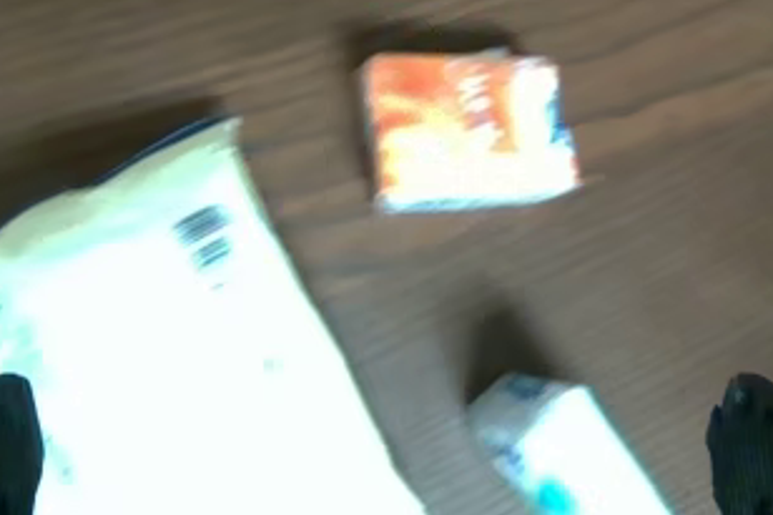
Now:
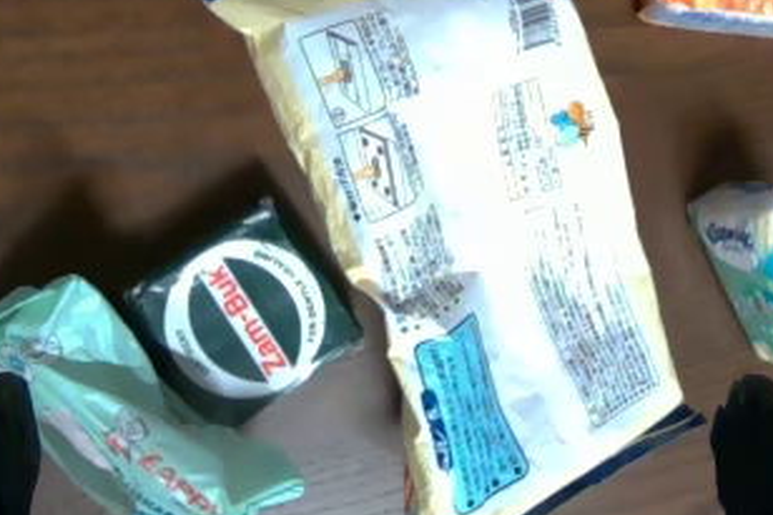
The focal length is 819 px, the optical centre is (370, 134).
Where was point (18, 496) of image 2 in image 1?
on the gripper
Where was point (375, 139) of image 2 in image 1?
hidden
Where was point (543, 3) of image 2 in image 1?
[221, 237]
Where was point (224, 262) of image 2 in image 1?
out of view
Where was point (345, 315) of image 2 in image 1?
out of view
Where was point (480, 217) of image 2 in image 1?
[183, 502]
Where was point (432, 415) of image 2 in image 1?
out of view
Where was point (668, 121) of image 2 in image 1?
[430, 315]
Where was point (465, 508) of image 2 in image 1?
out of view
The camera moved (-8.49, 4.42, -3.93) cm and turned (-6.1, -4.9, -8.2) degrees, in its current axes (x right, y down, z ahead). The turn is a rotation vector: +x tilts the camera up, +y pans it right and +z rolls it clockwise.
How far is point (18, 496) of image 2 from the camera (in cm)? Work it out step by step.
In image 1: it moves with the camera, so can't triangulate
Estimated depth ≈ 9.5 cm
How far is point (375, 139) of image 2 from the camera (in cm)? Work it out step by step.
In image 1: hidden, so can't triangulate
Estimated depth ≈ 25.7 cm
